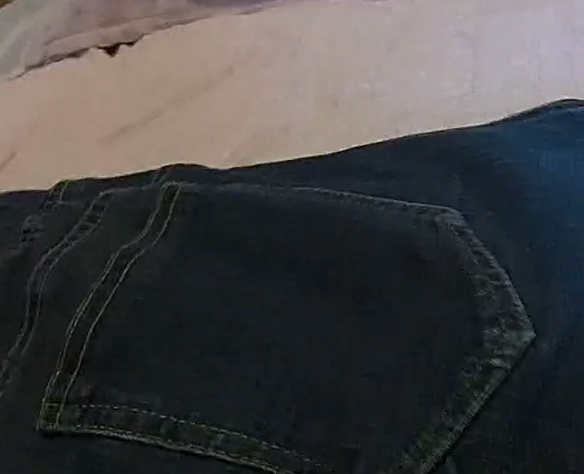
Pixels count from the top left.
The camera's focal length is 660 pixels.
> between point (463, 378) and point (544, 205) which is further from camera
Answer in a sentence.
Point (544, 205) is the farther one.
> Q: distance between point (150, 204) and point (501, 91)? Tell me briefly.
Roughly 26.0 cm.
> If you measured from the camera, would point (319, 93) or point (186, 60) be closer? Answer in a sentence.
I'd say point (319, 93).
